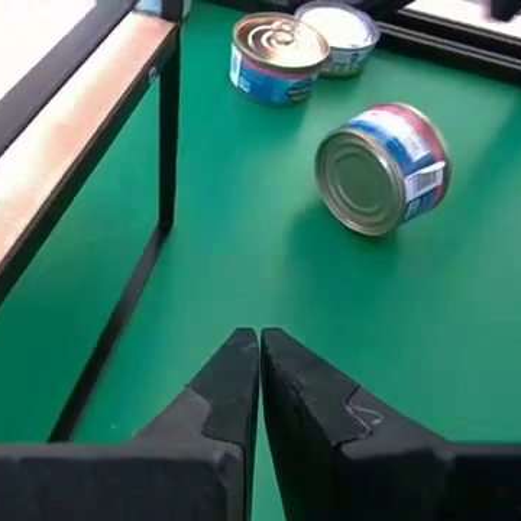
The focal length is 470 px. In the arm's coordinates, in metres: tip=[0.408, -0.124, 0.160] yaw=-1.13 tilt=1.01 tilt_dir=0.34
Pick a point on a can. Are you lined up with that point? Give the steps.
Can: pixel (278, 45)
Where the gripper would land if lowered vertically: (188, 492)
Offset right in the picture ≈ 0.059 m
Offset up in the picture ≈ 0.345 m
Picture right, in the arm's axes = (cos(yaw), sin(yaw)) = (cos(-1.13), sin(-1.13)) = (0.427, -0.904)
Picture up, in the arm's axes = (-sin(yaw), cos(yaw)) = (0.904, 0.427)
Move = offset right * picture right + offset up * picture up = 0.059 * (0.427, -0.904) + 0.345 * (0.904, 0.427) = (0.337, 0.094) m
New position = tip + move = (0.408, -0.124) + (0.337, 0.094) = (0.745, -0.030) m
Distance to move = sqrt(0.337^2 + 0.094^2) = 0.350 m
Lined up (within 0.02 m)? 0.350 >= 0.02, so no
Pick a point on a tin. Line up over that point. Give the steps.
Tin: pixel (349, 29)
Where the gripper would land if lowered vertically: (188, 492)
Offset right in the picture ≈ 0.135 m
Offset up in the picture ≈ 0.403 m
Picture right, in the arm's axes = (cos(yaw), sin(yaw)) = (cos(-1.13), sin(-1.13)) = (0.427, -0.904)
Picture up, in the arm's axes = (-sin(yaw), cos(yaw)) = (0.904, 0.427)
Move = offset right * picture right + offset up * picture up = 0.135 * (0.427, -0.904) + 0.403 * (0.904, 0.427) = (0.422, 0.050) m
New position = tip + move = (0.408, -0.124) + (0.422, 0.050) = (0.830, -0.074) m
Distance to move = sqrt(0.422^2 + 0.050^2) = 0.425 m
Already lined up (within 0.02 m)? 0.425 >= 0.02, so no
